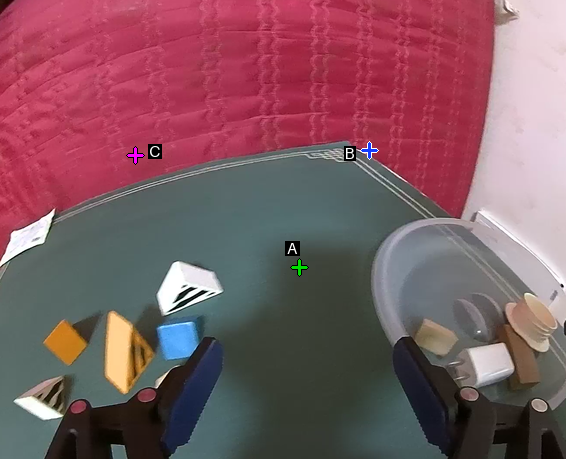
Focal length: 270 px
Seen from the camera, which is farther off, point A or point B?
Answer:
Point B
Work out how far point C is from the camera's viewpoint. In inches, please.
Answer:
17.3 inches
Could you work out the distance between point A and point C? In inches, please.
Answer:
15.4 inches
